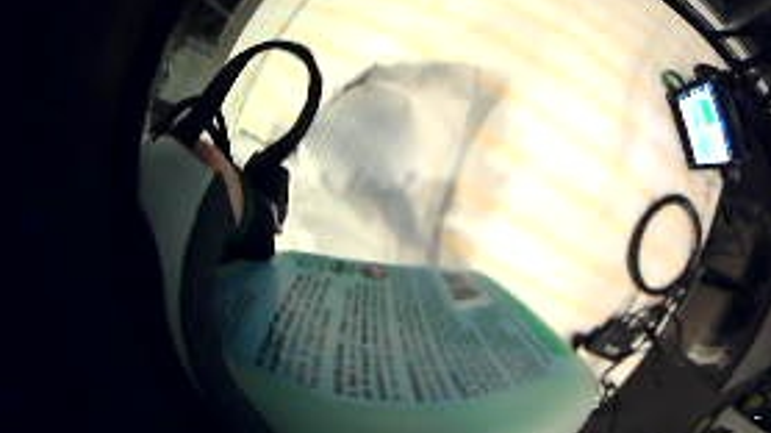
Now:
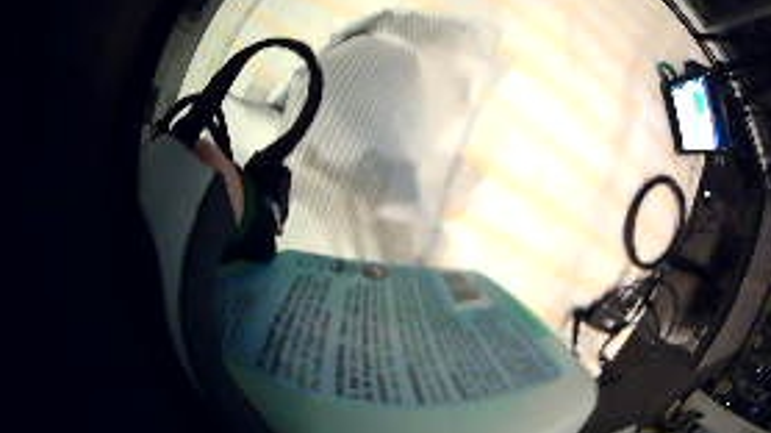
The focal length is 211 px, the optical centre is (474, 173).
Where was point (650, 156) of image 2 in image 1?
[656, 176]
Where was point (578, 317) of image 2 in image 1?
[577, 343]
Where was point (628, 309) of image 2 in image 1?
[634, 336]
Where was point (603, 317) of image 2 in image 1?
[605, 344]
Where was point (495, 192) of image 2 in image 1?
[487, 220]
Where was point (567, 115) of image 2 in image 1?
[560, 141]
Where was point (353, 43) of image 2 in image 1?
[358, 87]
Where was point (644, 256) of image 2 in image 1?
[653, 281]
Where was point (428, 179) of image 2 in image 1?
[425, 208]
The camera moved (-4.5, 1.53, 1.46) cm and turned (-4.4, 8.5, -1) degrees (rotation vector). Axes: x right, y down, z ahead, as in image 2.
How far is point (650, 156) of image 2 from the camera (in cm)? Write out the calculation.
Same point in image 1: (656, 176)
Lens distortion: too large to triangulate
Estimated depth ≈ 26.2 cm
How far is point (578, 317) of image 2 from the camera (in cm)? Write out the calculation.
Same point in image 1: (577, 343)
Lens distortion: too large to triangulate
Estimated depth ≈ 24.9 cm
